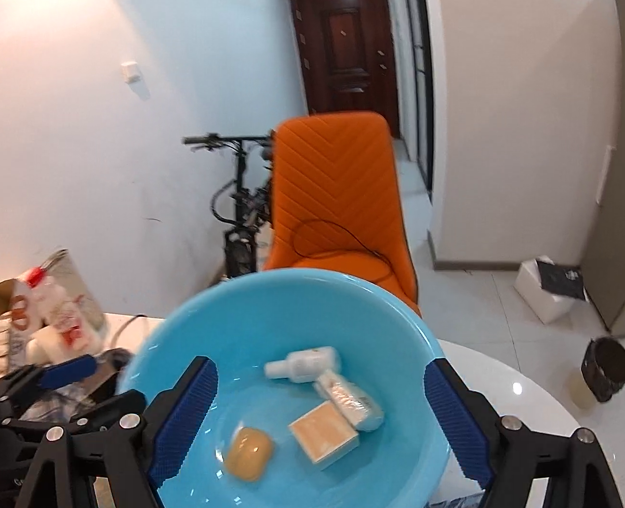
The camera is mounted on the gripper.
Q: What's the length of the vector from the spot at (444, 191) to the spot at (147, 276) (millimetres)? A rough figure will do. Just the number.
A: 1387
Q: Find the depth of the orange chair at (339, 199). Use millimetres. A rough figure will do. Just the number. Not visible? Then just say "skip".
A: 917
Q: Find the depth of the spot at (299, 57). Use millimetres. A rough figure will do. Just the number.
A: 3159
